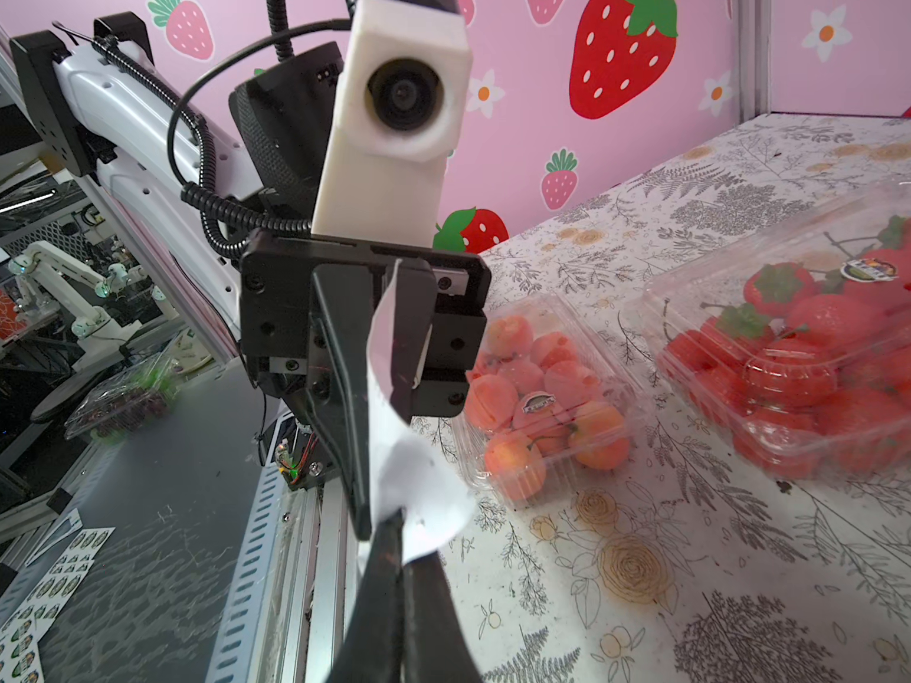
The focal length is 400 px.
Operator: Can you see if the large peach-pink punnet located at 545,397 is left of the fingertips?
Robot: no
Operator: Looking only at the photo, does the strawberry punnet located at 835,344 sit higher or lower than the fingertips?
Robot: higher
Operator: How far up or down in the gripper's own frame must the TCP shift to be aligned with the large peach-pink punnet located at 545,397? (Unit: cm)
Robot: down 9.6 centimeters
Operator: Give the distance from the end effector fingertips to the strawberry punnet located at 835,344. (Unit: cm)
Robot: about 29.8 centimeters
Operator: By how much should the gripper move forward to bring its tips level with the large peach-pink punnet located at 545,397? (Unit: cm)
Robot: about 18.7 centimeters
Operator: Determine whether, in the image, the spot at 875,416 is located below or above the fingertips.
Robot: above
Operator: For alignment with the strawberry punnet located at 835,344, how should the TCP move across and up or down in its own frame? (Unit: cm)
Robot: right 25.8 centimeters / down 2.9 centimeters
